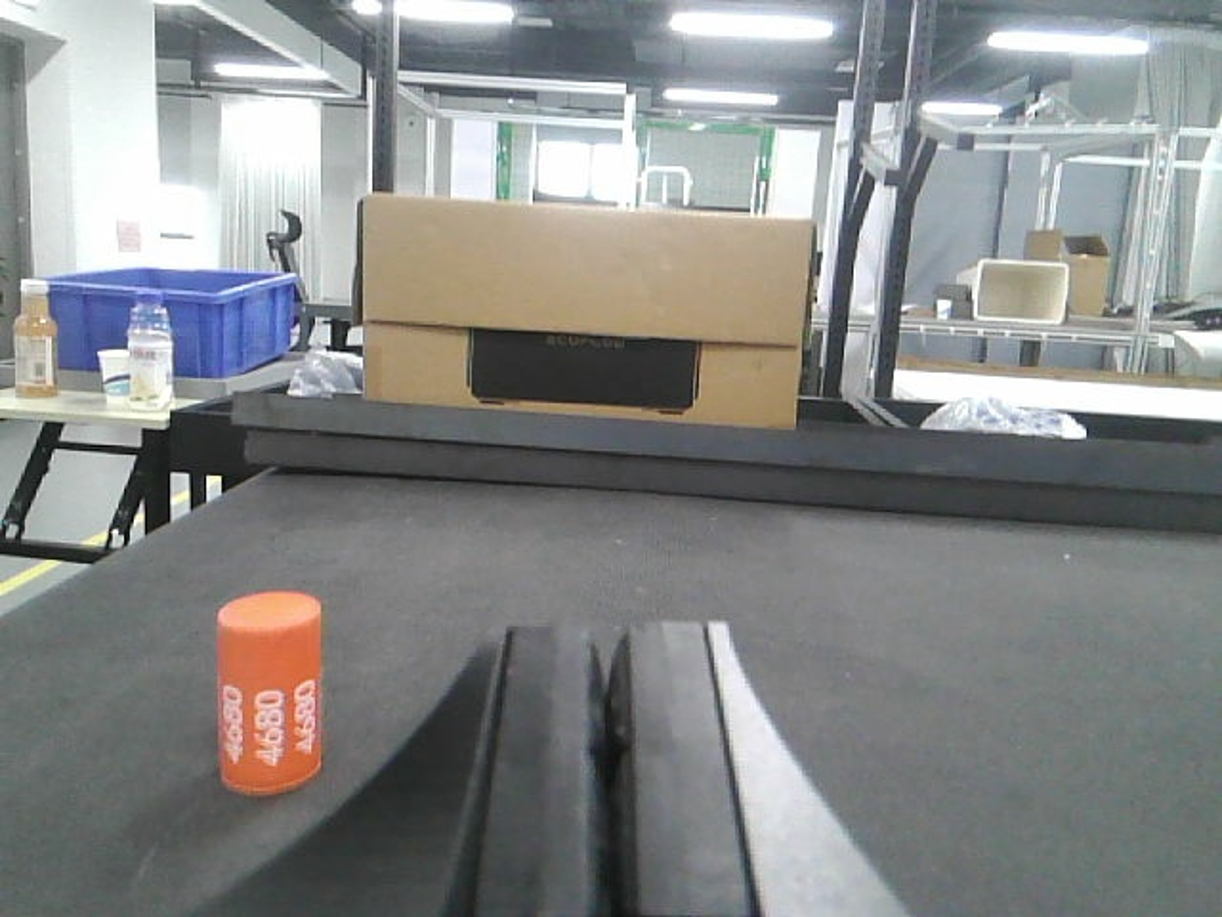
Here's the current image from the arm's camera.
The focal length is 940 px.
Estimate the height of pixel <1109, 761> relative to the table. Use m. 0.000
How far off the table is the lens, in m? 0.244
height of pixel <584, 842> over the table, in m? 0.197
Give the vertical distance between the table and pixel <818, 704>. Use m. 0.000
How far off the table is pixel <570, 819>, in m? 0.198
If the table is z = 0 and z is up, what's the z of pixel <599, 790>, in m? 0.197
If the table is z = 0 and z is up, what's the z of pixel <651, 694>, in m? 0.200
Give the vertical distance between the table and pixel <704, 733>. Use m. 0.199
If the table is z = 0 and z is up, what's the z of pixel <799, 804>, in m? 0.198
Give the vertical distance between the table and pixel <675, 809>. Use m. 0.198
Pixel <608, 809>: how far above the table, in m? 0.197
